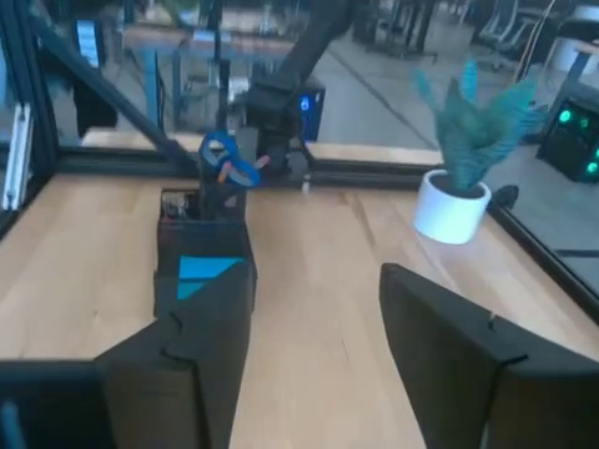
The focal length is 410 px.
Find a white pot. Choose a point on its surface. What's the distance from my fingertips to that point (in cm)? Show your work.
Where the fingertips would meet: at (317, 293), depth ≈ 10.9 cm
White pot: at (448, 216), depth ≈ 57.1 cm
Forward = object depth - fingertip depth = 57.1 - 10.9 = 46.2 cm
Right of the fingertips ≈ 23.0 cm
Down from the fingertips ≈ -3.0 cm
Straight-line distance = √(forward² + right² + down²) = √(46.2² + 23.0² + (-3.0)²) = 51.7 cm
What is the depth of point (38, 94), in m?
0.58
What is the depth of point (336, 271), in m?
0.52
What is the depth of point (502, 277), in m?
0.54
